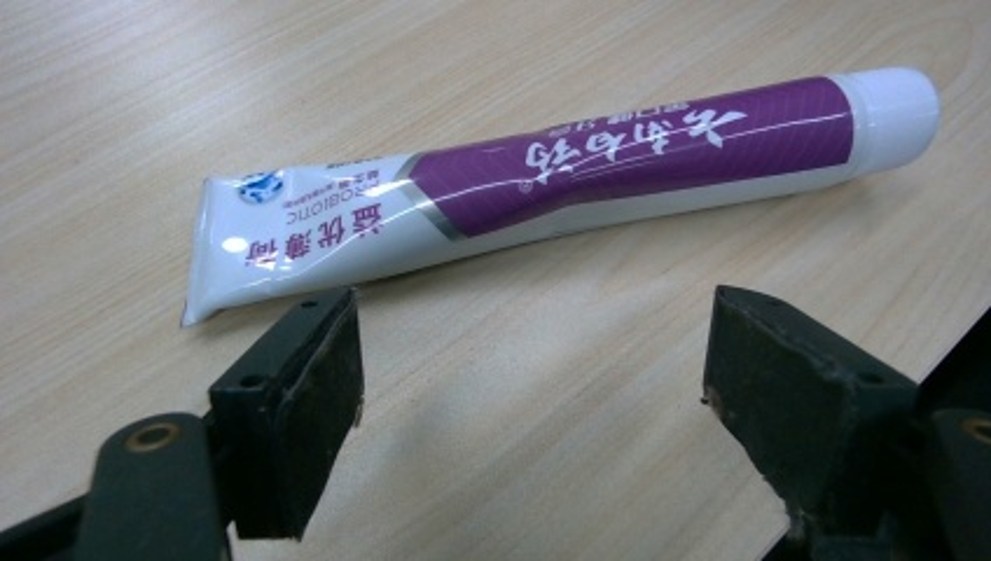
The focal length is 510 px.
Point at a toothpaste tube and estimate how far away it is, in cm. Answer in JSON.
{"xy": [307, 227], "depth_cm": 13.5}
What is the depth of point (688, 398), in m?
0.12
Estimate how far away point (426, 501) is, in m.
0.12
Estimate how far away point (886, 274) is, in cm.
13.7
